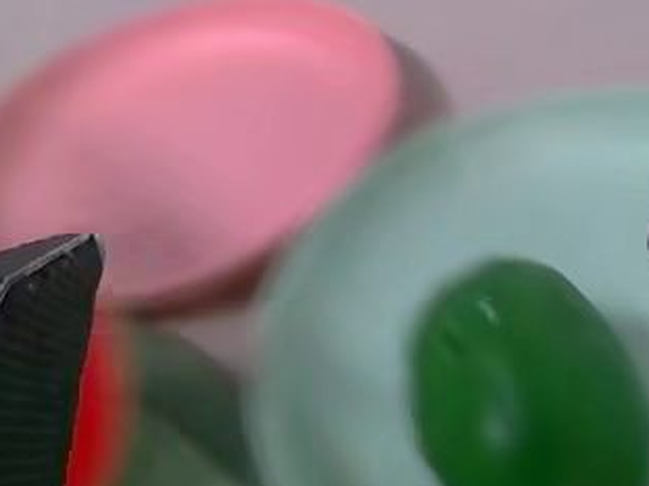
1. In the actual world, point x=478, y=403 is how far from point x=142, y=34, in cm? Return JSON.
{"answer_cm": 28.9}
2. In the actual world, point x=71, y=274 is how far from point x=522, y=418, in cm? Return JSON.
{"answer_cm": 10.9}
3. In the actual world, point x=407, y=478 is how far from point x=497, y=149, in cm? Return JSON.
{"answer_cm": 12.0}
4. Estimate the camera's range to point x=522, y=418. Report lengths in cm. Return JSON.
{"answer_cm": 17.1}
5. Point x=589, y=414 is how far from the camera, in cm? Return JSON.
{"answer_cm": 17.3}
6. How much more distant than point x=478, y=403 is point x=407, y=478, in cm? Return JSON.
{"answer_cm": 3.5}
